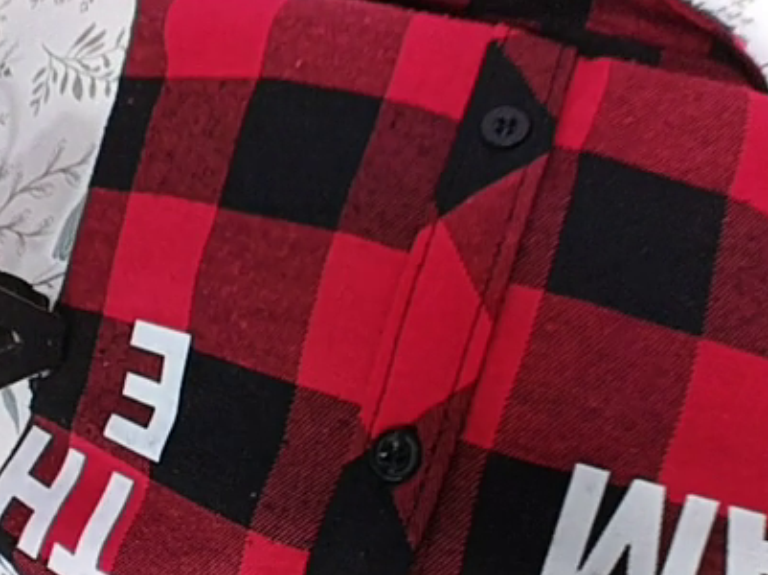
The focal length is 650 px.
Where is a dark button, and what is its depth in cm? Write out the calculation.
Pixel: (504, 127)
Edges: (481, 127), (529, 127)
Apparent size = 529 - 481 = 48 px
True size ≈ 1.2 cm
Distance = focal length × true size / apparent size = 650 × 1.2 / 48 = 16.2 cm
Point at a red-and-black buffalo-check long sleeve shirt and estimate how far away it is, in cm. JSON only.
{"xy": [504, 367], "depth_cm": 14.7}
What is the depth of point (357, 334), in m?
0.152
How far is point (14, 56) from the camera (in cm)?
24.6
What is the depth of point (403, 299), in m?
0.151
